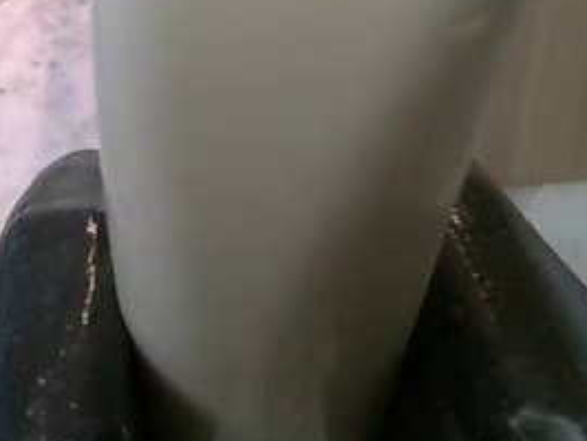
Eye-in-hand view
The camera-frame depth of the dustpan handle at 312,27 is 6.6 centimetres.
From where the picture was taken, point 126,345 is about 6.0 centimetres away.
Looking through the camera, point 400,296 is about 6.2 centimetres away.
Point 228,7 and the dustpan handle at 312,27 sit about 0.6 centimetres from each other.
